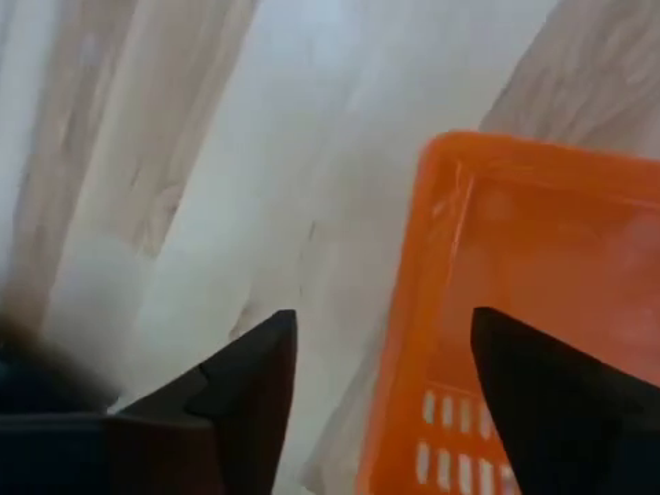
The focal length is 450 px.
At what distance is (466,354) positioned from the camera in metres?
0.18

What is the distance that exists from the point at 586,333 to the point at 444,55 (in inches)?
4.67

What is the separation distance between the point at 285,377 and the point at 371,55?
12.1 cm

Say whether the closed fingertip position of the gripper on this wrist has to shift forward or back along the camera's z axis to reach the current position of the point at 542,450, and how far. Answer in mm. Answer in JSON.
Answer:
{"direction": "back", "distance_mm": 34}

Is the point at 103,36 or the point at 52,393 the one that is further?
the point at 52,393

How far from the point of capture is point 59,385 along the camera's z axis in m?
0.24

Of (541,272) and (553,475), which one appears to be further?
(541,272)

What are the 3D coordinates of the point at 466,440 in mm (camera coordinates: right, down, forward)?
(59, 84, 189)

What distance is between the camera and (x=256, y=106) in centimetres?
17.7

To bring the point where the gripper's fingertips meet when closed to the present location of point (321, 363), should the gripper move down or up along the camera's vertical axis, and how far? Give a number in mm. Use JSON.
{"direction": "down", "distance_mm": 33}

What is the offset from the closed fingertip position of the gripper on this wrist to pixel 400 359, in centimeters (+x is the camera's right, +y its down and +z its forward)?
(1.8, 2.8, 8.3)

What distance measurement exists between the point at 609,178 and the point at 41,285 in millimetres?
259

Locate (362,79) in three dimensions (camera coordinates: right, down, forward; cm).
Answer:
(1.2, -6.2, 16.5)

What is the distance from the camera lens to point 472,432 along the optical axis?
0.620 feet

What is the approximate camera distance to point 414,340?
0.618 ft

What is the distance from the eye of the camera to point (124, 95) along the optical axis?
18.8 centimetres

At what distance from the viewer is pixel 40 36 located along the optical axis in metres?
0.19

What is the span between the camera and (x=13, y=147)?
0.682 feet

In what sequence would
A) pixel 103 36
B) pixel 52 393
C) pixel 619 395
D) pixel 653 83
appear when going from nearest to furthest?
1. pixel 619 395
2. pixel 653 83
3. pixel 103 36
4. pixel 52 393

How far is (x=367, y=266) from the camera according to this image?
185 millimetres

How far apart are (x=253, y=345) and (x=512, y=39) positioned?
13.5cm

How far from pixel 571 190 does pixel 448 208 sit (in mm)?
43

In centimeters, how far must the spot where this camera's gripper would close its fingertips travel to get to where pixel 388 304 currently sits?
8.0

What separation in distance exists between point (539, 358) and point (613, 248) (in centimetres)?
10.9

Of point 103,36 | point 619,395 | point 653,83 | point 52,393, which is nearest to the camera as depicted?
point 619,395

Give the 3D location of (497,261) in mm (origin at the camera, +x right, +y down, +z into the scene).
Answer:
(65, 6, 171)

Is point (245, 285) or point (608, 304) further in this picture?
point (245, 285)
